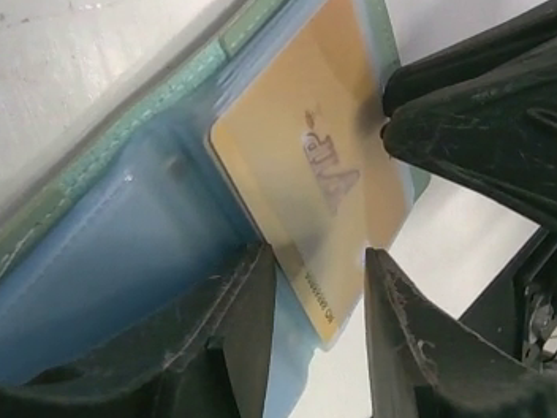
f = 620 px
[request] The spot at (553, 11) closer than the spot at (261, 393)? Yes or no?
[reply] No
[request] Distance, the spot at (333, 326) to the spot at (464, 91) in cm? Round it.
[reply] 8 cm
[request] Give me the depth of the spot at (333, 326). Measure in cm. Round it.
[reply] 18 cm
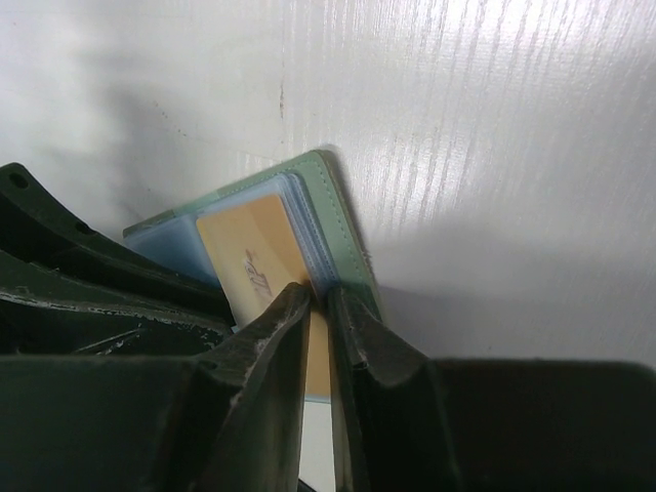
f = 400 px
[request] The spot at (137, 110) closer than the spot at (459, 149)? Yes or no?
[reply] No
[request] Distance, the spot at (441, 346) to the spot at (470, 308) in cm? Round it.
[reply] 2 cm
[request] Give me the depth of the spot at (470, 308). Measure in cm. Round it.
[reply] 13 cm
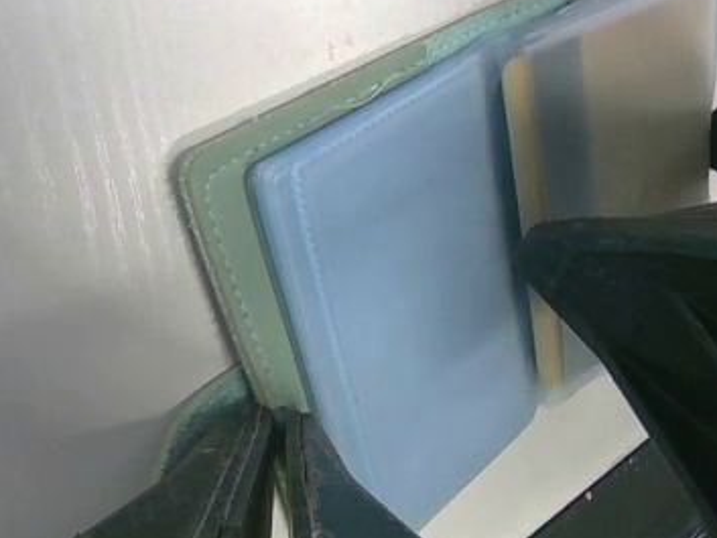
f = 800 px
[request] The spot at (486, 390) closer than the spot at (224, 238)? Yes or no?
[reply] No
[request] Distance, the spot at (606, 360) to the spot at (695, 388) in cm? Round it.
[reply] 2 cm
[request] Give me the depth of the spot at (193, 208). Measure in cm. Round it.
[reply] 13 cm
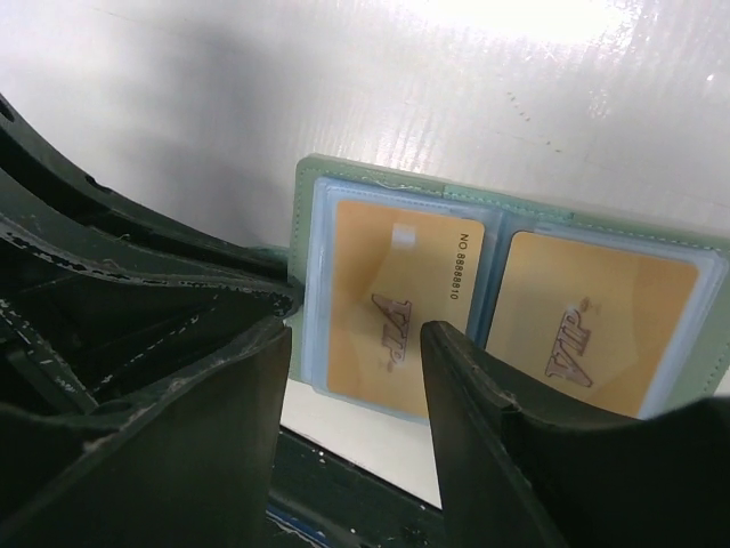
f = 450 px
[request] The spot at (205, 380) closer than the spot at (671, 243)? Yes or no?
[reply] Yes
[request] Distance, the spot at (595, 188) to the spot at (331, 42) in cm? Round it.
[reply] 10 cm
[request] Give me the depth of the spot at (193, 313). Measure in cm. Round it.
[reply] 16 cm
